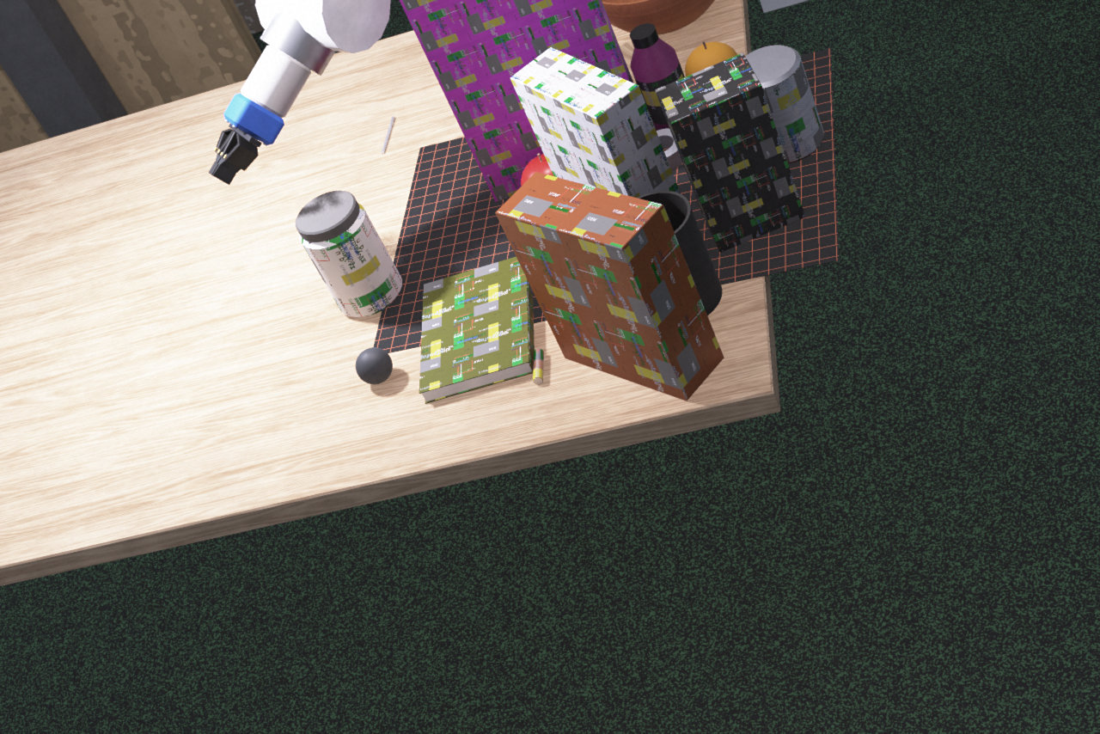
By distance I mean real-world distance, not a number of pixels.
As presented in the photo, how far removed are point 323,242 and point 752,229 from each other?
1.519ft

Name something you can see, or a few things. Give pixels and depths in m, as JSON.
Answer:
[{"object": "jar", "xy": [348, 253], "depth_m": 1.942}, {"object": "book", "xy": [476, 330], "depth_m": 1.892}]

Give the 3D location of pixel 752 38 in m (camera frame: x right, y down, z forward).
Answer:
(0.410, -0.666, 3.609)

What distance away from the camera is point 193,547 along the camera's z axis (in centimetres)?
308.8

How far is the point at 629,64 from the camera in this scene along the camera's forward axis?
6.900 feet

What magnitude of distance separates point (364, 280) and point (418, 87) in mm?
450

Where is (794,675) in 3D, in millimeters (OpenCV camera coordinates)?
(337, 424, 2455)

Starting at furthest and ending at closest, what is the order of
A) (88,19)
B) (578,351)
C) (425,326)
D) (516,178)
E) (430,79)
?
(88,19)
(430,79)
(516,178)
(425,326)
(578,351)

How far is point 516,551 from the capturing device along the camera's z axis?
2810mm

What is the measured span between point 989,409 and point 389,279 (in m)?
1.095

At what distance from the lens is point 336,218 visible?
6.329 feet

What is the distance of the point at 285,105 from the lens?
6.371ft

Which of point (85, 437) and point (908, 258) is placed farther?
point (908, 258)

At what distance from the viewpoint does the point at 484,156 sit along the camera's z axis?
2.035 m

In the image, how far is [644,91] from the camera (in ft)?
6.633

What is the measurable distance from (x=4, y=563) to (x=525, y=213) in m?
0.706

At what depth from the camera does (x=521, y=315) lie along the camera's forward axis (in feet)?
6.180

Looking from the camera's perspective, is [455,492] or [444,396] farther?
[455,492]
